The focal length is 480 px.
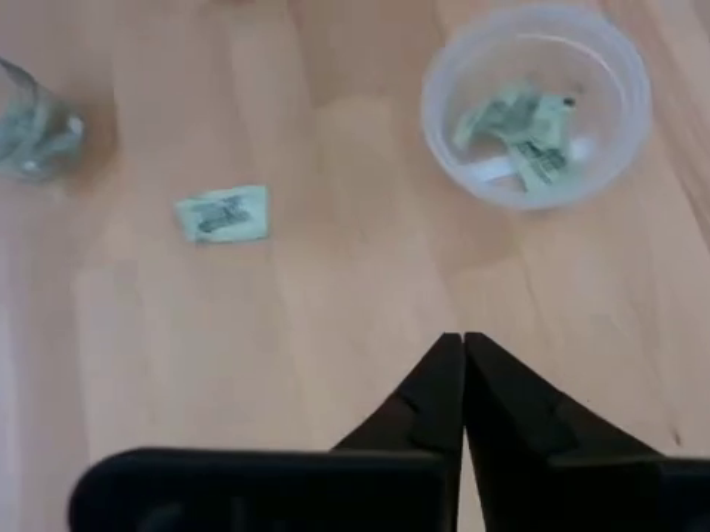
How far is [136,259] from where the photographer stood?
32.2 centimetres

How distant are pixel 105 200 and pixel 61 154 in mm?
49

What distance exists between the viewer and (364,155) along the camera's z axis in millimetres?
295

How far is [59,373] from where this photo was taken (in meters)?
0.319

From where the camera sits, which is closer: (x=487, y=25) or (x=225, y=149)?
(x=487, y=25)

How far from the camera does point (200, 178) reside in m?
0.322

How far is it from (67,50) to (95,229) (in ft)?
0.479

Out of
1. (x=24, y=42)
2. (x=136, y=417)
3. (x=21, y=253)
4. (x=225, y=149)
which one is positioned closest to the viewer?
(x=136, y=417)

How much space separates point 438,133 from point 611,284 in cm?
12.2

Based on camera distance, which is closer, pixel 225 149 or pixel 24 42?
pixel 225 149

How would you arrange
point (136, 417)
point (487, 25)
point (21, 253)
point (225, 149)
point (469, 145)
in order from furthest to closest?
point (21, 253) > point (225, 149) > point (136, 417) > point (469, 145) > point (487, 25)

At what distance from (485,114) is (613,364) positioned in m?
0.155

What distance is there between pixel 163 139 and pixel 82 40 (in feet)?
0.376

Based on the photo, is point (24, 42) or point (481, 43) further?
point (24, 42)

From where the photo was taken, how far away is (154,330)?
30.8cm

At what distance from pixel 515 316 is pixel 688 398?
0.094m

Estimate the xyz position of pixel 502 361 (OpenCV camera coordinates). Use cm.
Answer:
(2.7, 1.7, 8.5)

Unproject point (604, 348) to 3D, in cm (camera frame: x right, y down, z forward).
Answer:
(13.1, 4.3, 23.8)

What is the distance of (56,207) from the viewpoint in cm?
34.6

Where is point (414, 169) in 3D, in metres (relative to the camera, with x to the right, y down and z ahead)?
(0.036, -0.058, 0.285)

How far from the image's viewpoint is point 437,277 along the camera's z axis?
0.880 feet

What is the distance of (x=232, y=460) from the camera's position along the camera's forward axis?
0.119ft

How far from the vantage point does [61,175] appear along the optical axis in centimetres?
35.1
